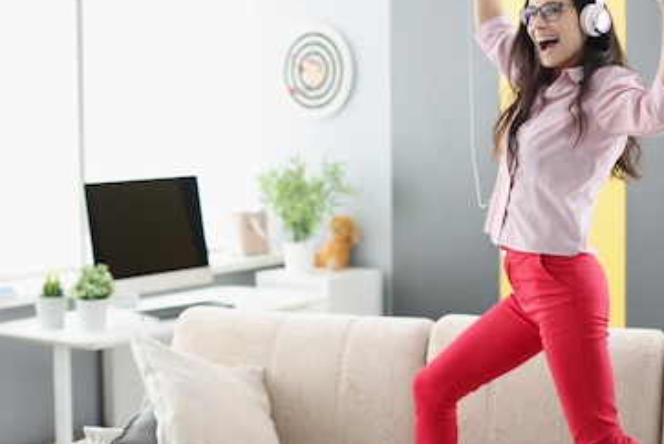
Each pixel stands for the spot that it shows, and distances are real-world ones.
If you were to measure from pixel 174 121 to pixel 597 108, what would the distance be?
317cm

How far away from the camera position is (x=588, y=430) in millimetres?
2477

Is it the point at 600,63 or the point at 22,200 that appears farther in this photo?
the point at 22,200

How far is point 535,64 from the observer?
2.75 m

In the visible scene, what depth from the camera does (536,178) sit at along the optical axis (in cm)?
259

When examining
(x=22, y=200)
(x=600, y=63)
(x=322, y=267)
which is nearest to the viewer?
(x=600, y=63)

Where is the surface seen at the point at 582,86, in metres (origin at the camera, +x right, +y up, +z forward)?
(0.53, 0.29, 2.55)

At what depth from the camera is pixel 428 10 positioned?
5203 millimetres

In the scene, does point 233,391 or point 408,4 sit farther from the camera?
point 408,4

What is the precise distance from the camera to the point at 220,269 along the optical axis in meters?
5.26

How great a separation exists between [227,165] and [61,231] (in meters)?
1.11

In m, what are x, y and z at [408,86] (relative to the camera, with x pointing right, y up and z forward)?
(0.33, 0.59, 5.28)

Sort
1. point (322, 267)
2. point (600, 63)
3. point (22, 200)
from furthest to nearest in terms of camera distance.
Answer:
point (322, 267)
point (22, 200)
point (600, 63)

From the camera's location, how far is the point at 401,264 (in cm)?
540

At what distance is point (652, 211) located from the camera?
4723 mm

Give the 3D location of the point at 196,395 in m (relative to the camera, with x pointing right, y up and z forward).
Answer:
(-0.30, -0.39, 2.79)

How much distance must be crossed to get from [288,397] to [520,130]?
89cm

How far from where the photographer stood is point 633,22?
15.5 ft

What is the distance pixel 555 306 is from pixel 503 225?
23 centimetres

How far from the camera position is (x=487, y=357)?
104 inches

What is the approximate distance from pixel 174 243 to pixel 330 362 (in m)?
1.59

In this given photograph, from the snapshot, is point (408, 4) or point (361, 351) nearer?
point (361, 351)

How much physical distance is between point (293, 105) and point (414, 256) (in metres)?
0.97
